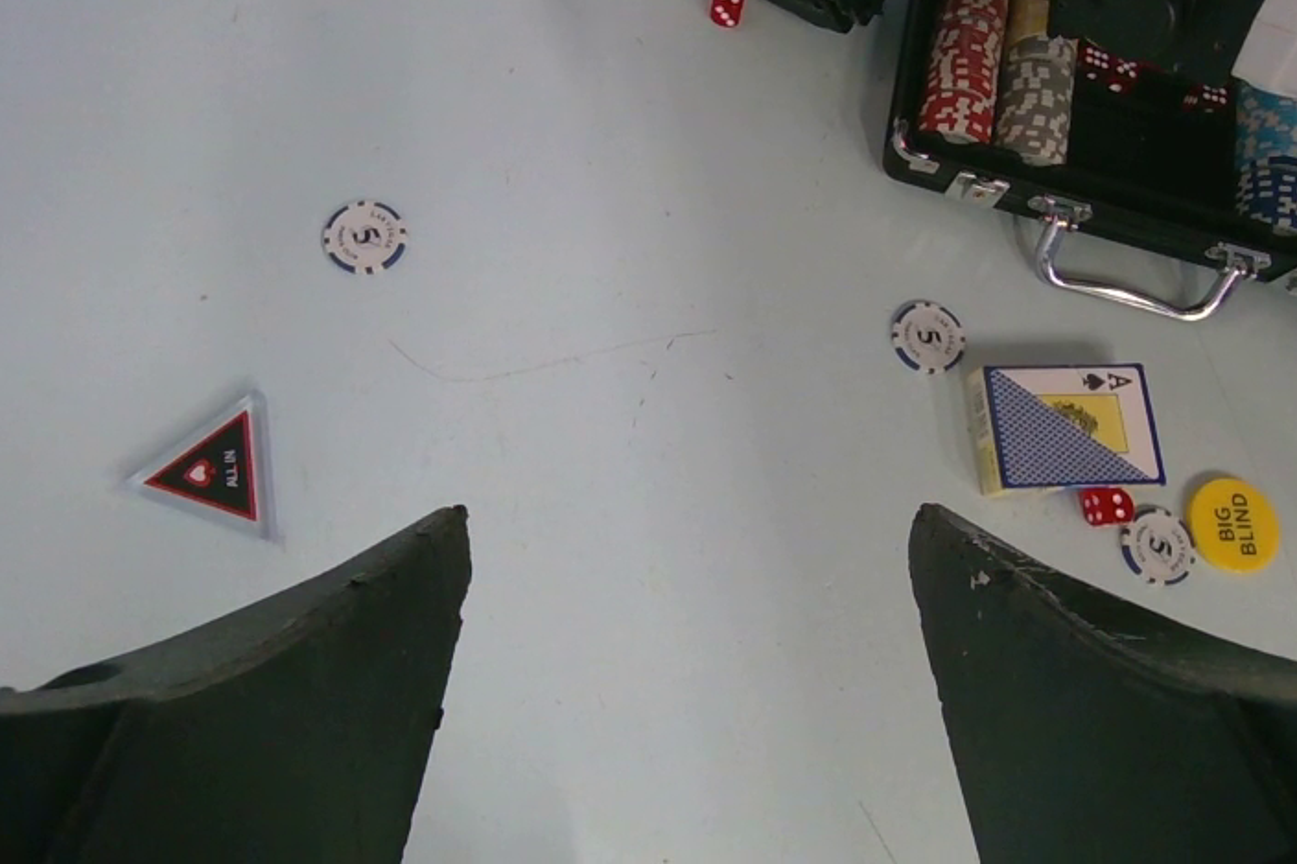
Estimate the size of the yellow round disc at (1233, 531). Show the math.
Actual size: about 4.8 cm
Edge pixels: (1233, 479), (1233, 570)
Apparent size = 570 - 479 = 91 px
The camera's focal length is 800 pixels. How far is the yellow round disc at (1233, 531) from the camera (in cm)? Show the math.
Depth = focal length * actual size / apparent size = 800 * 4.8 / 91 = 42.2 cm
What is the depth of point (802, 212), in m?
0.439
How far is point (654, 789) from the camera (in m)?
0.353
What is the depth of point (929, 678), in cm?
38.1
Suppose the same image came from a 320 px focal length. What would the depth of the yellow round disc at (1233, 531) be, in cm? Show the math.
Depth = focal length * actual size / apparent size = 320 * 4.8 / 91 = 16.9 cm
